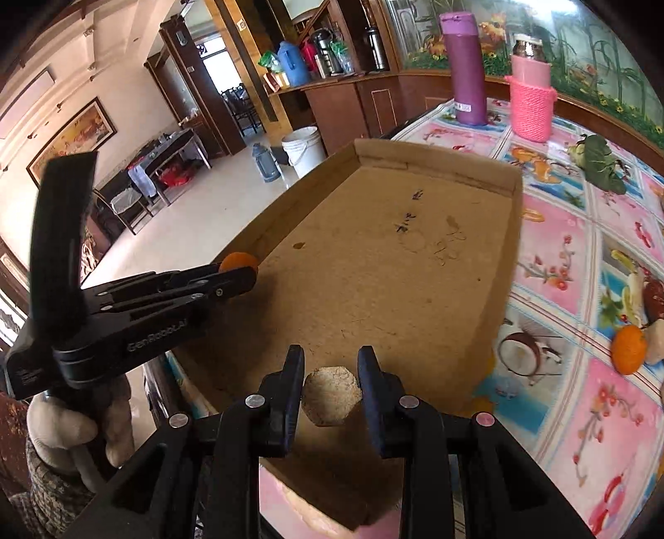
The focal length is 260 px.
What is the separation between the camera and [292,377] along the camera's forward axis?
9.5 cm

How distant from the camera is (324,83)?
1.136m

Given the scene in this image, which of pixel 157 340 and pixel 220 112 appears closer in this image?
pixel 157 340

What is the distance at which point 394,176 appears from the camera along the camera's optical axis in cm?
26.9

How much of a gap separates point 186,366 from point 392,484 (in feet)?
0.489

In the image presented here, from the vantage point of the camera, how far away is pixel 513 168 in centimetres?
17.6

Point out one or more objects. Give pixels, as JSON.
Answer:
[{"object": "fruit-print cloth", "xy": [581, 290]}]

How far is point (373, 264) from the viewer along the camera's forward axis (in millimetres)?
199

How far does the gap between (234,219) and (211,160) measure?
2.361 meters

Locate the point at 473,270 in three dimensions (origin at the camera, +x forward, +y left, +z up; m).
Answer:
(0.169, -0.108, 0.011)

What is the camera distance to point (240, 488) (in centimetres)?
4.3

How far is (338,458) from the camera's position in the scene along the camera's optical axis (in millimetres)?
123

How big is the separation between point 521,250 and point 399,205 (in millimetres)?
124

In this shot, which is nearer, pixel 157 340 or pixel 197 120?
pixel 157 340

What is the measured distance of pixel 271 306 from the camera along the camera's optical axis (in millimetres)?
205

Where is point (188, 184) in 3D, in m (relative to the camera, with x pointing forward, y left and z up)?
(3.037, 1.992, 1.448)

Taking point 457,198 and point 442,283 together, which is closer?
point 442,283

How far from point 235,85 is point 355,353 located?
15.403 feet
